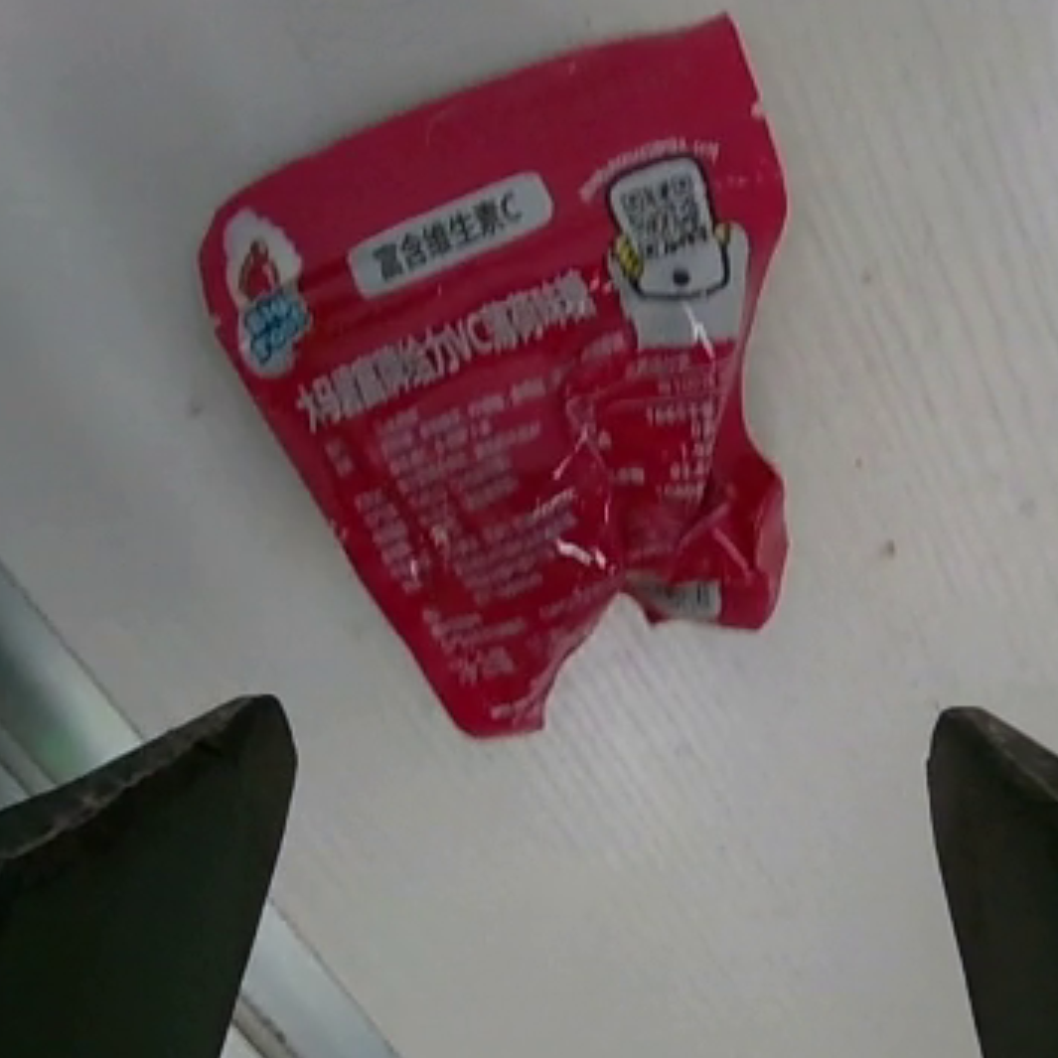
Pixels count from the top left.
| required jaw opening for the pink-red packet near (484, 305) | 7.5 centimeters |
